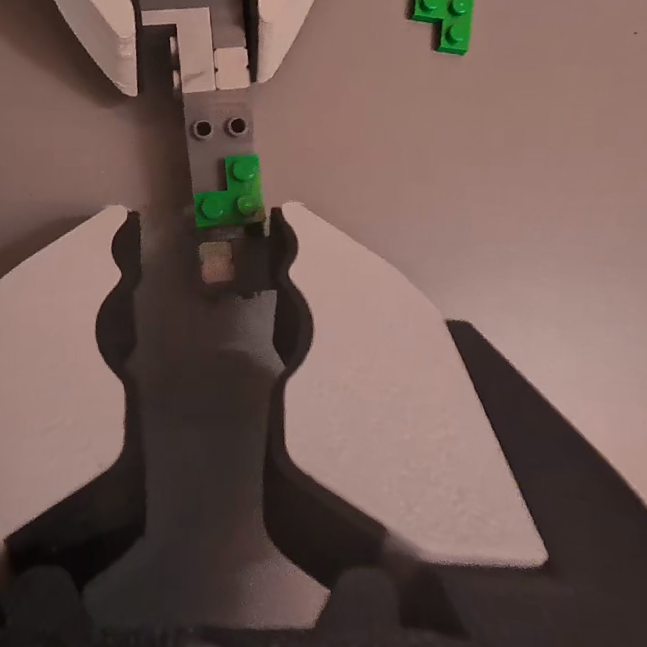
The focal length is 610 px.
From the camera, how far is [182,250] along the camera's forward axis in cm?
15.7

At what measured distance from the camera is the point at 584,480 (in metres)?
0.08

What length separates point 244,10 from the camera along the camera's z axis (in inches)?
5.30

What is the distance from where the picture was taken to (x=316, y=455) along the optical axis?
0.08 metres

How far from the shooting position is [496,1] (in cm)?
17.7

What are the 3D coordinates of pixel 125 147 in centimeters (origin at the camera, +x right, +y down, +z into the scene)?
(-5.5, -4.8, 15.3)

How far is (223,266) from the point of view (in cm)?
14.3

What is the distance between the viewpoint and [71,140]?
0.491 ft

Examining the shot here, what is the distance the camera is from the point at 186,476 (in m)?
0.16

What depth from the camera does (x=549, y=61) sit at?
0.593 feet
